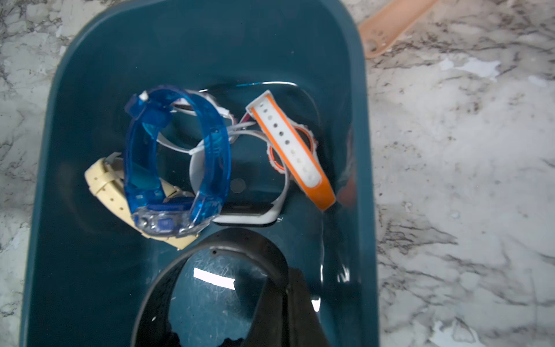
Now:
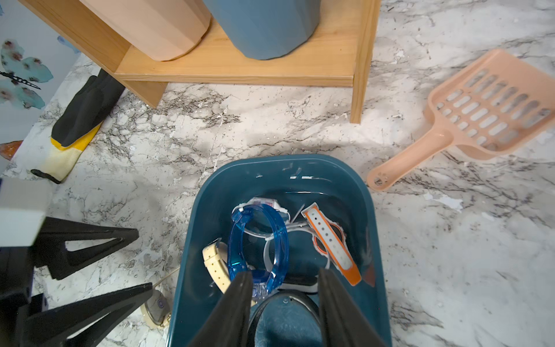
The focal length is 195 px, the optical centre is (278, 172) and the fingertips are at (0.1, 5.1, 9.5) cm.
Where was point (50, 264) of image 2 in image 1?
out of view
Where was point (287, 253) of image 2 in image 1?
[227, 170]
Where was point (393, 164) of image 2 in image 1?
[394, 10]
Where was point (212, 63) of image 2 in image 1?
out of view
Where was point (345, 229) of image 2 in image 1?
[317, 134]
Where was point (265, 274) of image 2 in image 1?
[190, 199]
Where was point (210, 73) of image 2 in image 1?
out of view
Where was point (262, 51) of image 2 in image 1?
out of view
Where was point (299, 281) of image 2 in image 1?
[244, 210]
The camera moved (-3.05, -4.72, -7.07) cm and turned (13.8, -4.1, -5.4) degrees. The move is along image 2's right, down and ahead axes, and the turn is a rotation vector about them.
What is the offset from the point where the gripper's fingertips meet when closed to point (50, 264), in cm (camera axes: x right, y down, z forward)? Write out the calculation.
Match in image 1: out of view, so can't triangulate
Estimated depth: about 16.3 cm
Right of the camera: about -19.2 cm
Down from the camera: about 7.2 cm
Offset = (right, down, depth) - fingertips = (-19.2, 7.2, 16.3) - (0.1, 5.1, 9.5) = (-19.3, 2.1, 6.8) cm
Between the fingers? no
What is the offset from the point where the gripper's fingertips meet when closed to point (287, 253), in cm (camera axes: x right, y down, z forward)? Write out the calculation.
Match in image 1: (227, 170)
Lens distortion: small
With the camera's turn undone = (227, 170) rotated by (-13.8, 4.1, 5.4) degrees = (239, 213)
Parallax in x = 239 - 287 = -48 px
Pixels from centre = 239 - 278 = -39 px
Depth = (focal length * move right - pixels from centre * move ahead) / parallax = (195 * (-3.05) - (-39) * (-7.07)) / (-48) = (-594.75 - 275.73) / (-48) = -870.48 / (-48) = 18.1 cm
Right of the camera: about 0.8 cm
Down from the camera: about 7.1 cm
Offset = (right, down, depth) - fingertips = (0.8, 7.1, 18.1) - (0.1, 5.1, 9.5) = (0.7, 2.0, 8.6) cm
Between the fingers? no
